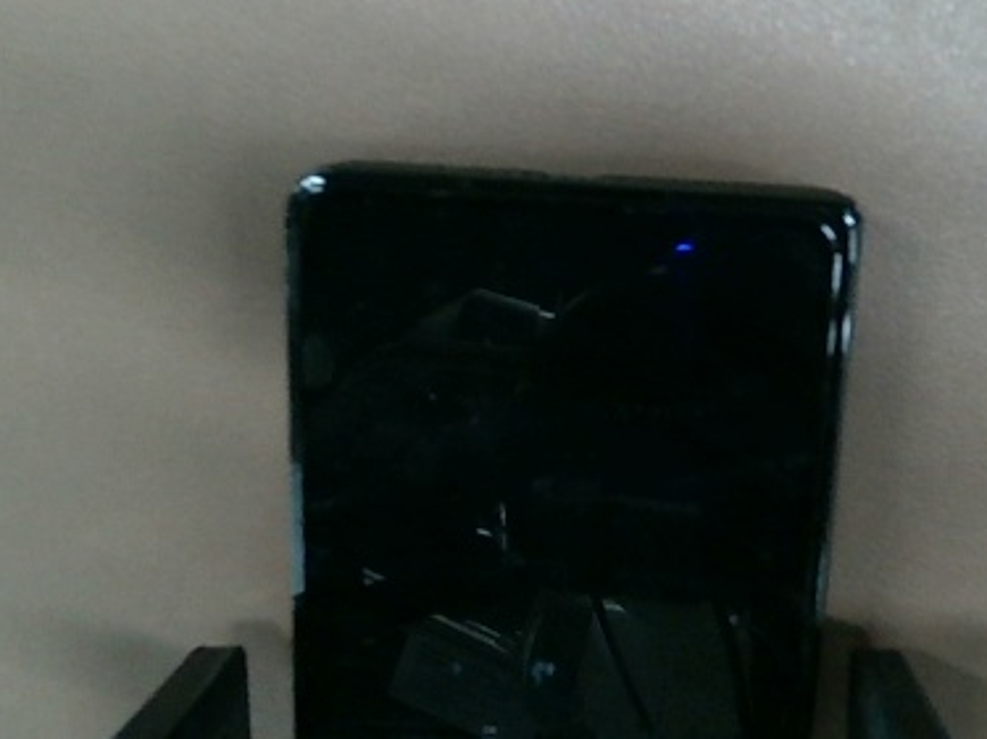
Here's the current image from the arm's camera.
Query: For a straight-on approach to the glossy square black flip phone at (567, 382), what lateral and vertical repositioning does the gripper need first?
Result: Jog 0.00 metres to the right and 0.05 metres up.
